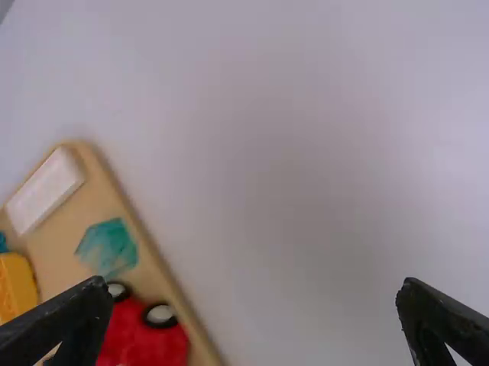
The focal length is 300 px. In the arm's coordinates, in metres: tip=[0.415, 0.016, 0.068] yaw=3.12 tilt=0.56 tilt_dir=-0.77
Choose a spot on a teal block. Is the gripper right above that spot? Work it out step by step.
Teal block: pixel (108, 245)
Where the gripper would land: (317, 231)
Error right in the picture: about -0.140 m
Error up in the picture: about -0.017 m
Picture right, in the arm's axes = (cos(yaw), sin(yaw)) = (cos(3.12), sin(3.12)) = (-1.000, 0.022)
Picture up, in the arm's axes = (-sin(yaw), cos(yaw)) = (-0.022, -1.000)
Move = error right * picture right + error up * picture up = -0.140 * (-1.000, 0.022) + (-0.017) * (-0.022, -1.000) = (0.140, 0.014) m
Goal = tip + move = (0.415, 0.016) + (0.140, 0.014) = (0.555, 0.030) m
Length of the move = sqrt(0.140^2 + 0.014^2) = 0.141 m
Lined up (within 0.02 m)? 0.141 >= 0.02, so no
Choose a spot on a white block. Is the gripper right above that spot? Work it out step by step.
White block: pixel (46, 191)
Where the gripper would land: (317, 231)
Error right in the picture: about -0.215 m
Error up in the picture: about 0.018 m
Picture right, in the arm's axes = (cos(yaw), sin(yaw)) = (cos(3.12), sin(3.12)) = (-1.000, 0.022)
Picture up, in the arm's axes = (-sin(yaw), cos(yaw)) = (-0.022, -1.000)
Move = error right * picture right + error up * picture up = -0.215 * (-1.000, 0.022) + 0.018 * (-0.022, -1.000) = (0.215, -0.023) m
Goal = tip + move = (0.415, 0.016) + (0.215, -0.023) = (0.630, -0.007) m
Length of the move = sqrt(0.215^2 + (-0.023)^2) = 0.216 m
Lined up (within 0.02 m)? 0.216 >= 0.02, so no
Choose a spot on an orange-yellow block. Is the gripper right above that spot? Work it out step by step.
Orange-yellow block: pixel (17, 286)
Where the gripper would land: (317, 231)
Error right in the picture: about -0.269 m
Error up in the picture: about -0.073 m
Picture right, in the arm's axes = (cos(yaw), sin(yaw)) = (cos(3.12), sin(3.12)) = (-1.000, 0.022)
Picture up, in the arm's axes = (-sin(yaw), cos(yaw)) = (-0.022, -1.000)
Move = error right * picture right + error up * picture up = -0.269 * (-1.000, 0.022) + (-0.073) * (-0.022, -1.000) = (0.271, 0.067) m
Goal = tip + move = (0.415, 0.016) + (0.271, 0.067) = (0.686, 0.083) m
Length of the move = sqrt(0.271^2 + 0.067^2) = 0.279 m
Lined up (within 0.02 m)? 0.279 >= 0.02, so no
